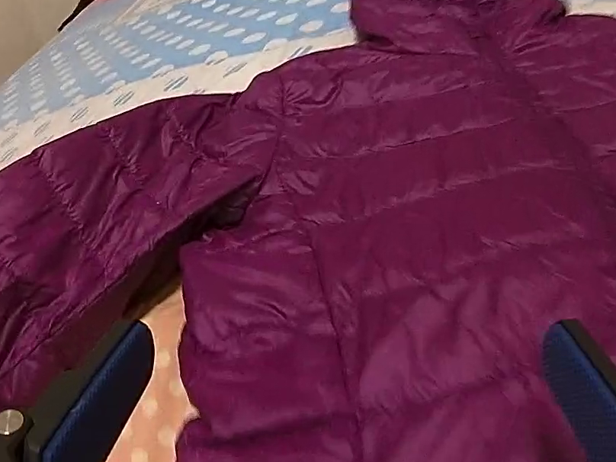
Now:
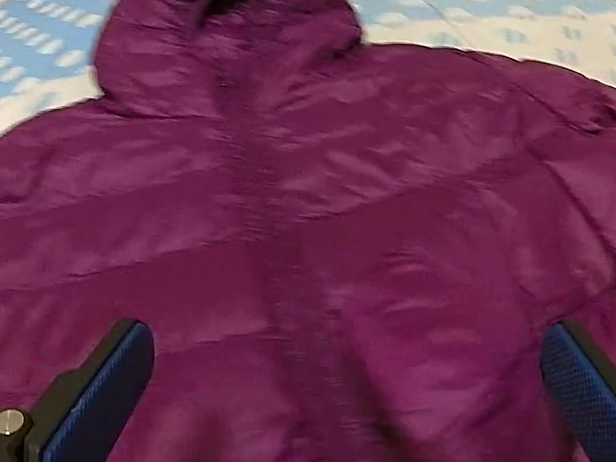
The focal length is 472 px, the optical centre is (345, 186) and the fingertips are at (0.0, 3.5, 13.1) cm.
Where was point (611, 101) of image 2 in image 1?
out of view
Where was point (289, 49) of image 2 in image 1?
[518, 14]
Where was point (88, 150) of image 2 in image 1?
[376, 72]
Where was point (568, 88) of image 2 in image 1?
out of view
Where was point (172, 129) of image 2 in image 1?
[442, 60]
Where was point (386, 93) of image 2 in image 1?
[595, 42]
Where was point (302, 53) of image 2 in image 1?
[529, 16]
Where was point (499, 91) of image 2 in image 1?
out of view
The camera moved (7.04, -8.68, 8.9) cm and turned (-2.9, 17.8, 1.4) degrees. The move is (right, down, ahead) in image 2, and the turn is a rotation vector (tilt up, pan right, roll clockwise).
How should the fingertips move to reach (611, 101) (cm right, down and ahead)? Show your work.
Same point in image 1: out of view, so can't triangulate
Depth ≈ 26.7 cm
Right of the camera ≈ 17.2 cm
Down from the camera ≈ -5.5 cm
From the fingertips = (right, down, depth) − fingertips = (17.2, -5.5, 26.7) − (0.0, 3.5, 13.1) = (17.2, -9.0, 13.6) cm
Would closing now pinch that exact spot? no
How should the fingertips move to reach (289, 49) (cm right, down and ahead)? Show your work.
Same point in image 1: (518, 14)
Lens distortion: too large to triangulate
Depth ≈ 33.4 cm
Right of the camera ≈ -4.1 cm
Down from the camera ≈ -10.0 cm
From the fingertips = (right, down, depth) − fingertips = (-4.1, -10.0, 33.4) − (0.0, 3.5, 13.1) = (-4.1, -13.5, 20.3) cm
Would closing now pinch that exact spot? no
